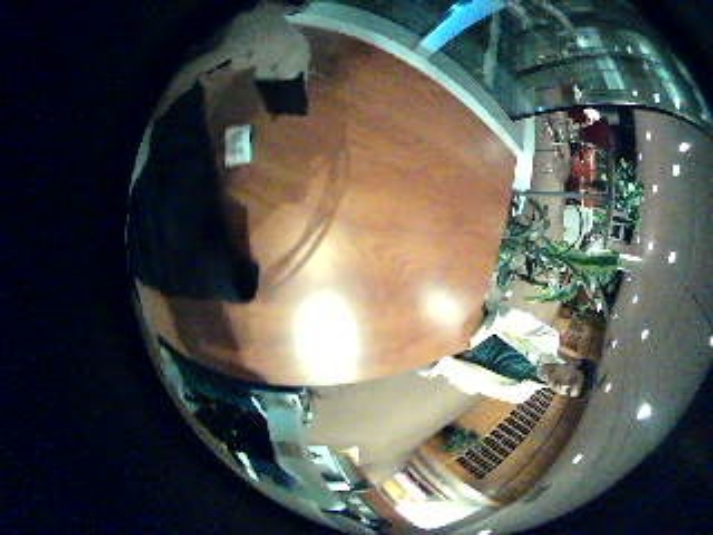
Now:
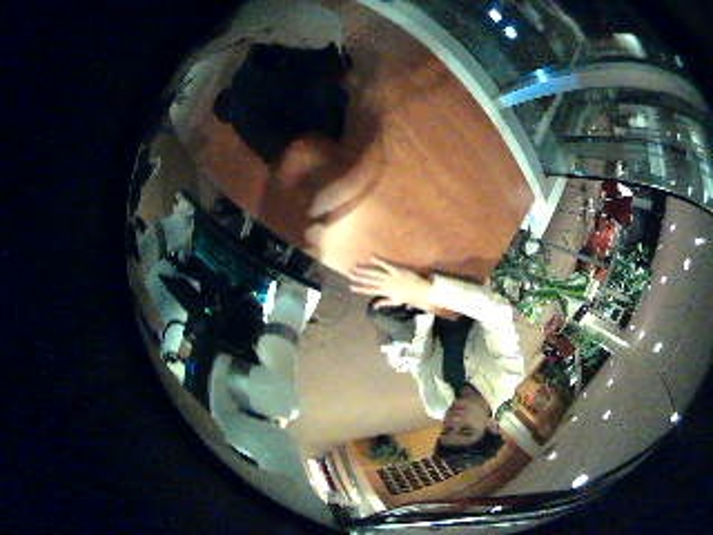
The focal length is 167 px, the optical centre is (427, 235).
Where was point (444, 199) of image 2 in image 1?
[370, 237]
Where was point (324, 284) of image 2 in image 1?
hidden
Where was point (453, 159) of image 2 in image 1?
[355, 158]
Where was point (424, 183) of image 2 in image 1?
[318, 232]
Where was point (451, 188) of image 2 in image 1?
[374, 212]
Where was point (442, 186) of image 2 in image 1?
[354, 217]
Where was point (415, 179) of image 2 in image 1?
[298, 234]
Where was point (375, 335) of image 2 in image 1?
hidden
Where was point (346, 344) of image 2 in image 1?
hidden
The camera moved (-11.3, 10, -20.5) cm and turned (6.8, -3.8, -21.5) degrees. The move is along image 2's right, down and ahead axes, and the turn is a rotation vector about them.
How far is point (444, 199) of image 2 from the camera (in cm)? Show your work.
Same point in image 1: (370, 237)
Lens distortion: small
Without the rotation = (370, 237) rotated by (-6.8, 3.8, 21.5) degrees = (381, 238)
Shift in x = 381 − 444 = -63 px
Pixels from centre = 381 − 427 = -46 px
Depth = (focal length × move right − pixels from centre × move ahead) ÷ shift = (167 × (-11.3) − (-46) × (-20.5)) ÷ (-63) = (-1887.1 − 943) ÷ (-63) = -2830.1 ÷ (-63) = 44.9 cm
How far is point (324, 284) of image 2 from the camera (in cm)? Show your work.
Same point in image 1: hidden, so can't triangulate
Estimated depth ≈ 104.8 cm
